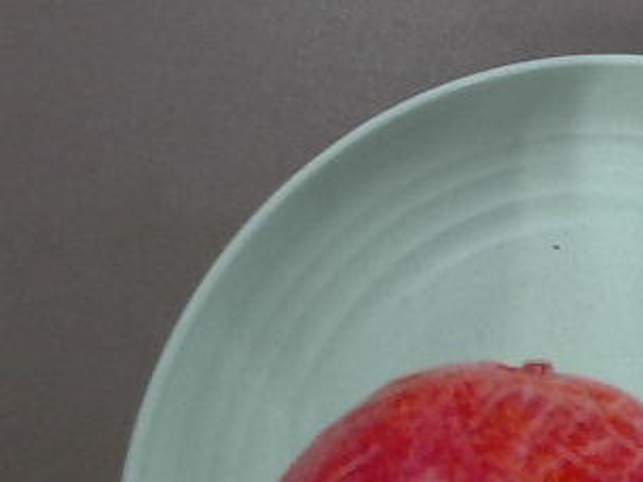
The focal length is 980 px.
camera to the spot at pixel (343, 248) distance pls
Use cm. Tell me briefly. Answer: Looks like 23.0 cm.
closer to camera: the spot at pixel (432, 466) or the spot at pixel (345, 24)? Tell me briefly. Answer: The spot at pixel (432, 466) is closest.
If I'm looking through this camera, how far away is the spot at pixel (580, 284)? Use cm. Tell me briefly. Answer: 23.6 cm, roughly.
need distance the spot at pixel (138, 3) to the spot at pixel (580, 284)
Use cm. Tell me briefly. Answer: It comes to 12.9 cm.
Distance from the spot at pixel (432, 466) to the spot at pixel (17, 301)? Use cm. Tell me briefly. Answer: Estimated: 11.7 cm.
